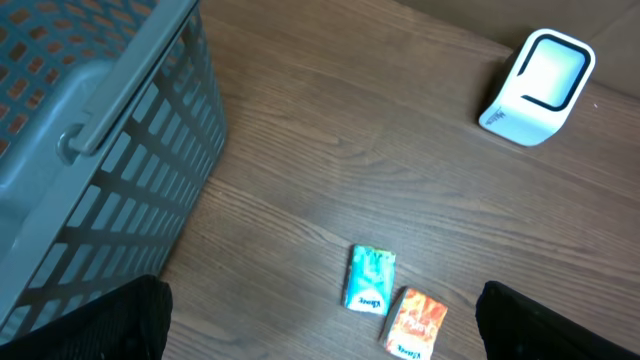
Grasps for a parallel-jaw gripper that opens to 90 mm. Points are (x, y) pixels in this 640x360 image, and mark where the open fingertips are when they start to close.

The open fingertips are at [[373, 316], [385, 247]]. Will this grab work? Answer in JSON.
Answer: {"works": true}

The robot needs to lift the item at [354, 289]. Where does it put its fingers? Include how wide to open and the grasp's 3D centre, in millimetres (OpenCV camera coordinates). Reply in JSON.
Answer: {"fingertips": [[339, 273], [397, 284]], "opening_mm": 73, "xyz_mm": [59, 122, 405]}

